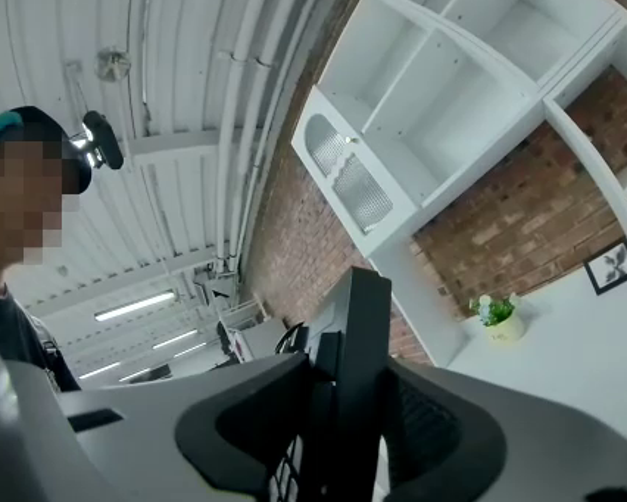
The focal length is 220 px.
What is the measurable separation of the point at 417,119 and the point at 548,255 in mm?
686

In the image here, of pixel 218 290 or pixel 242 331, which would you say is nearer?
pixel 242 331

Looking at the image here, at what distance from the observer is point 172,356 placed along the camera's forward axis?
5.220 m

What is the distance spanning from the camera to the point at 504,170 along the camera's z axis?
22.41 inches

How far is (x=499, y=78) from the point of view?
0.380m

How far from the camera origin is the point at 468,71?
499 millimetres

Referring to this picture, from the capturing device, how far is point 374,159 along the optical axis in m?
0.650

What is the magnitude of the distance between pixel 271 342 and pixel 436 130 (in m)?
2.599

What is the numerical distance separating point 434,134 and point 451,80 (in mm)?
204

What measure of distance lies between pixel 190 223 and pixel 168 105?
5.234 ft

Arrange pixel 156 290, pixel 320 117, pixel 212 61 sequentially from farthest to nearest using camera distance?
1. pixel 156 290
2. pixel 212 61
3. pixel 320 117

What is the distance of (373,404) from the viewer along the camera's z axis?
8.5 cm

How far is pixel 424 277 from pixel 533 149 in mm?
637

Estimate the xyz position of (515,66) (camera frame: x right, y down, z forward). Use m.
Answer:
(0.411, -0.395, 0.268)

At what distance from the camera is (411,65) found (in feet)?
1.543

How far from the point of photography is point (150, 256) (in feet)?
9.395

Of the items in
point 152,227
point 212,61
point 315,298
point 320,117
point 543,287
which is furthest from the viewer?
point 152,227

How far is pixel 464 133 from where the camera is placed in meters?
0.593

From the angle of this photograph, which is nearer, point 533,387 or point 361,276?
point 361,276

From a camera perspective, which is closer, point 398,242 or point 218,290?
point 398,242

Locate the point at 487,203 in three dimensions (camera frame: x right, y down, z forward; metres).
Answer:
(0.628, -0.173, 0.652)

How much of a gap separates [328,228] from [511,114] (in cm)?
119.3

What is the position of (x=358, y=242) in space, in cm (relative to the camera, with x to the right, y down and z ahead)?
(16.7, -3.3, 82.2)
